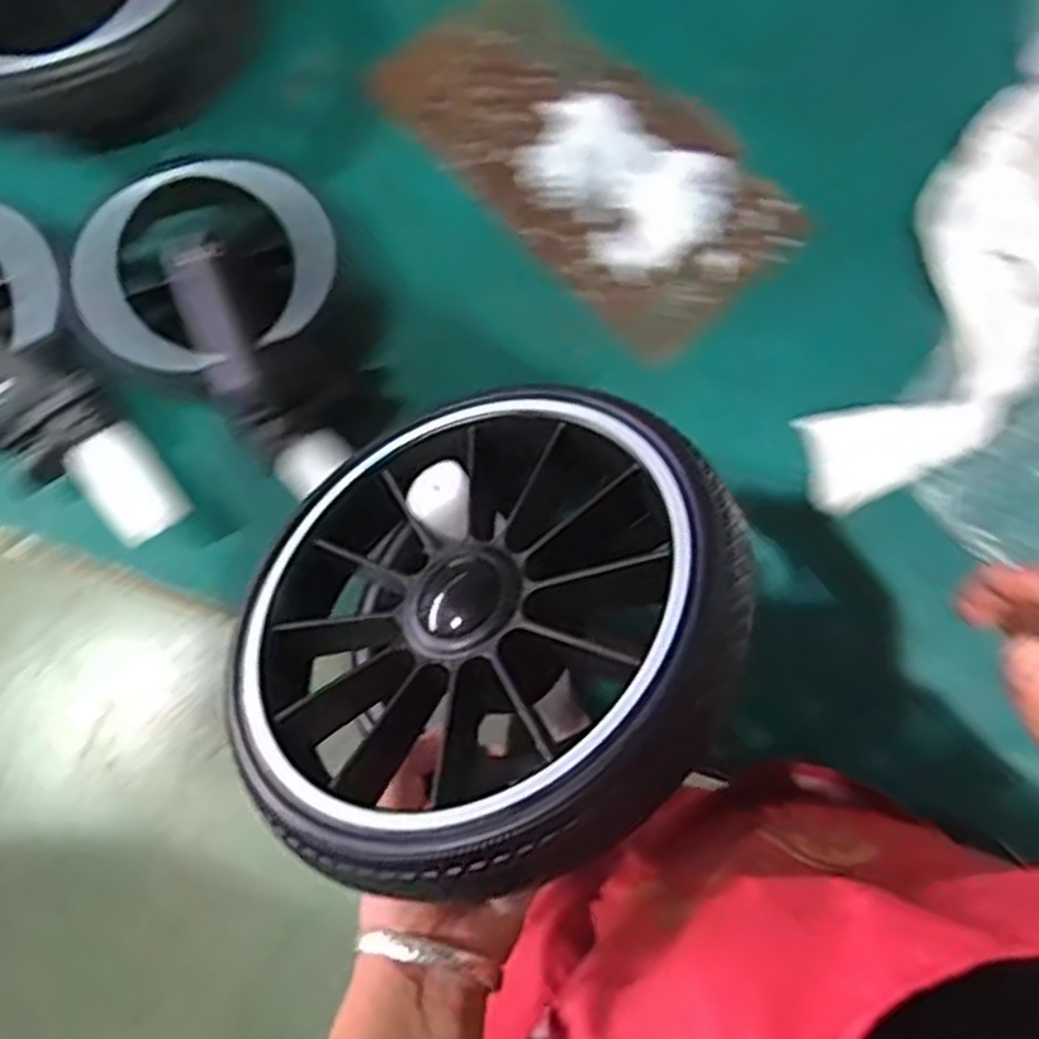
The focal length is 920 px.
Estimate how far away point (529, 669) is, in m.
0.37
